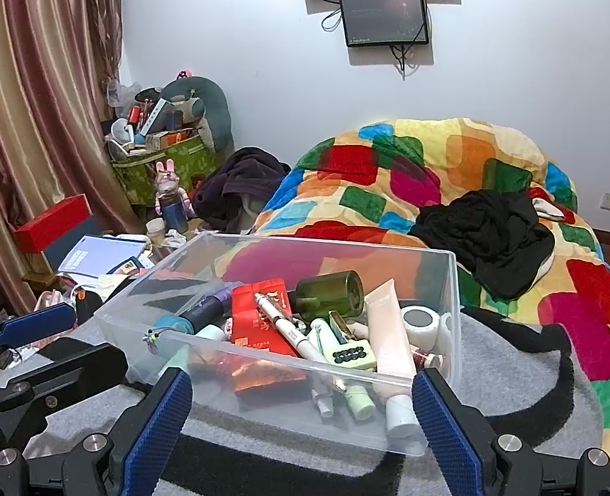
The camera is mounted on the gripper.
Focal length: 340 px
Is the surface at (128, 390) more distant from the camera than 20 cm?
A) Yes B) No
A
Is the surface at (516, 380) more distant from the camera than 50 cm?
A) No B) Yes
A
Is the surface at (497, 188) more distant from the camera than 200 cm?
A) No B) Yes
A
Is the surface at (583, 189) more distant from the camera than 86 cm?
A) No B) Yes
B
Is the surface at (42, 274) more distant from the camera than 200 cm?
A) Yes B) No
B
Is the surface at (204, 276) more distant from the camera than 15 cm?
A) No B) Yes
B
